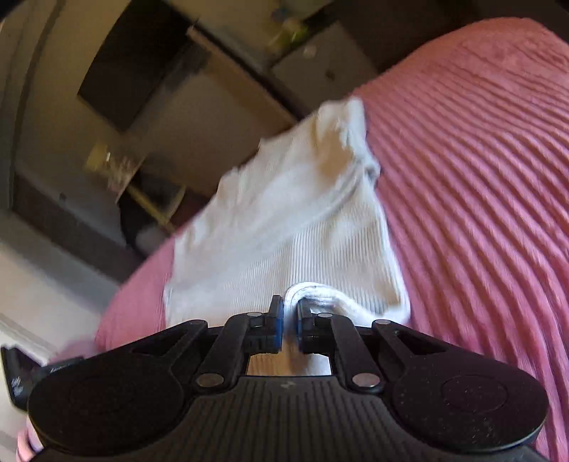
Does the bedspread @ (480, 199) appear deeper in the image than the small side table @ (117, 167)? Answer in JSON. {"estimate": false}
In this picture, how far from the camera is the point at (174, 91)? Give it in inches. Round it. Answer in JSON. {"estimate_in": 59}
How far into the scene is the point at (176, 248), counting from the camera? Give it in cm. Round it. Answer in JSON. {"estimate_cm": 55}
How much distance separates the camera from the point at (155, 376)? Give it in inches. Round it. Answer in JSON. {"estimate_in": 2}
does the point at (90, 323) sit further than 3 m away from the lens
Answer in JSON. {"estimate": false}
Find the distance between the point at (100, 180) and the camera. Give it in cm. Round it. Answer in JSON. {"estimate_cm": 198}
